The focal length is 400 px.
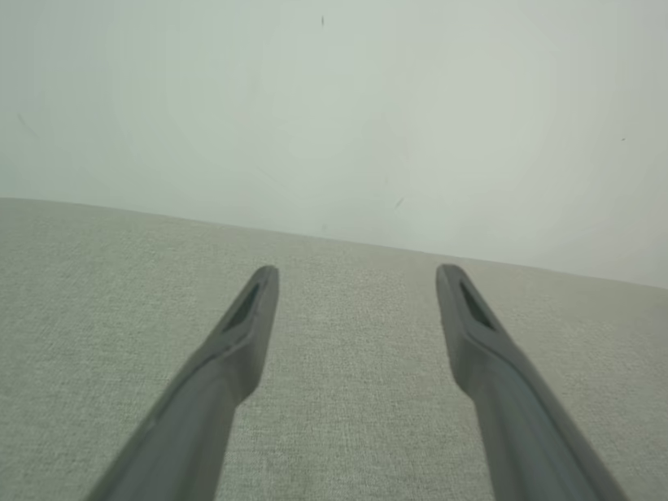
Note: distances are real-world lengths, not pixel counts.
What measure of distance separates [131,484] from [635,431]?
33.7 cm

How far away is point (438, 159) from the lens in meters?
0.656

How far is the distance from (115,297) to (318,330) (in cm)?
14.7

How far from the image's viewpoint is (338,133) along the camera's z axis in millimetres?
625

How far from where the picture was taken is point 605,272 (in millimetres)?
787

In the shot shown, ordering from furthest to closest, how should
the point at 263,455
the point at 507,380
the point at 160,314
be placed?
the point at 160,314 > the point at 263,455 > the point at 507,380

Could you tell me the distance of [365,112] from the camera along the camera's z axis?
61.4 centimetres

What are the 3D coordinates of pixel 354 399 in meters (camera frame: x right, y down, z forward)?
(0.013, 0.092, 0.246)

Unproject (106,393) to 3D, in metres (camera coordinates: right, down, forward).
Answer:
(-0.123, 0.078, 0.221)

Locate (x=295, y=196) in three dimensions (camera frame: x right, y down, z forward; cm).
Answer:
(-6.3, -9.1, 66.5)

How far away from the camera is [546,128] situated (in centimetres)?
64.7

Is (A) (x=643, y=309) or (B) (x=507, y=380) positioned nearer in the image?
(B) (x=507, y=380)

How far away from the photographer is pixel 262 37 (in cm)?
55.7

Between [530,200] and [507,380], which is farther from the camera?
[530,200]

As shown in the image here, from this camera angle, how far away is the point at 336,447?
0.217 metres

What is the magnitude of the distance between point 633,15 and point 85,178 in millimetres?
903

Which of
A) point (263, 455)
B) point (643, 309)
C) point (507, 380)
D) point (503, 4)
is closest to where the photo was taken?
point (507, 380)

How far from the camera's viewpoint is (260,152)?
629mm

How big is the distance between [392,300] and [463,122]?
16.10 inches

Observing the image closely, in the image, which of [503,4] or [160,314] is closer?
[160,314]

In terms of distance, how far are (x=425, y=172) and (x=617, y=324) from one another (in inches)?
14.30

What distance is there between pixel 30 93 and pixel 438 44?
600 millimetres

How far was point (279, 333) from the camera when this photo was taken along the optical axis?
28.4cm
